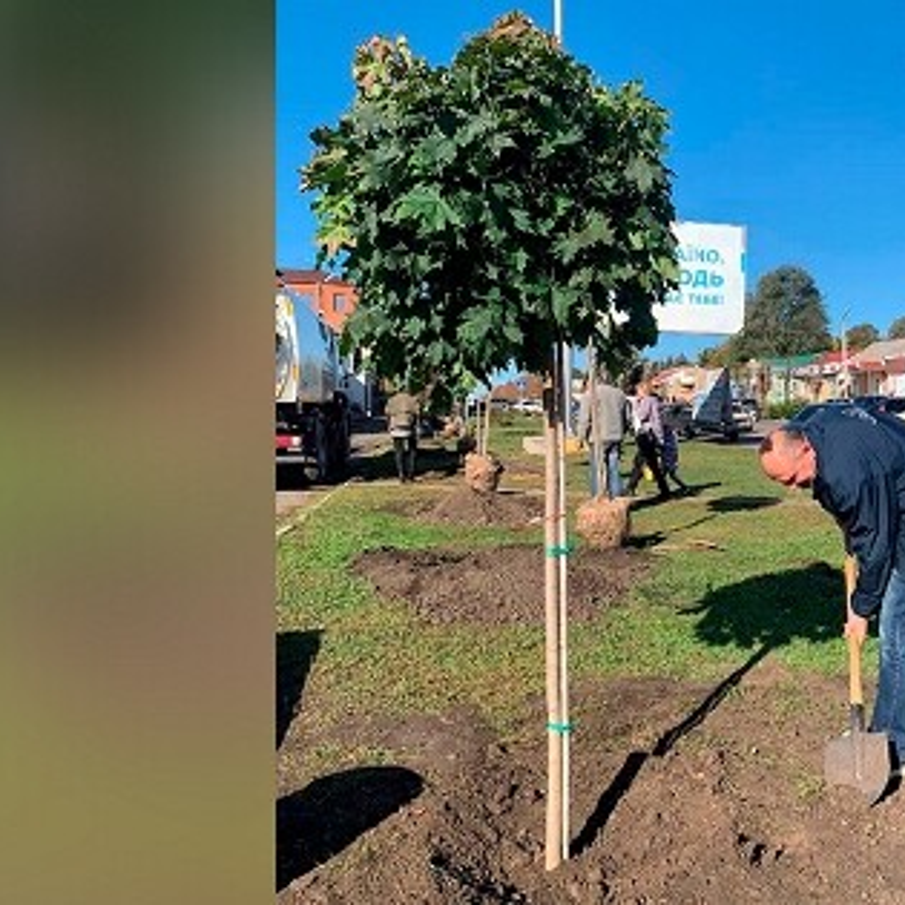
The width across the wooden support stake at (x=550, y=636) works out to 4 cm.
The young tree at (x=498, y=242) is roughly 122 cm across.
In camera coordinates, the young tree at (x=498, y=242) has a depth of 427 cm.
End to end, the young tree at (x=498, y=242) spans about 283 cm.
